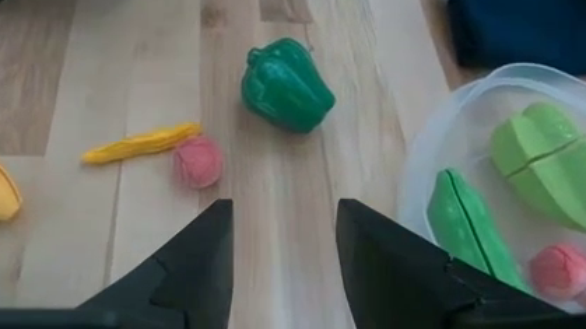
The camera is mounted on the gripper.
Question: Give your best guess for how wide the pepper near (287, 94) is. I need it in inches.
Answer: 1.8in

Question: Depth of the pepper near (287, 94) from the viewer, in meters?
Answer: 0.257m

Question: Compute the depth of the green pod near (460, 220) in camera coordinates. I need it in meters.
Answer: 0.232m

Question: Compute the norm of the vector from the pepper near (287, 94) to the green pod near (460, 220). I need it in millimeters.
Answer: 112mm

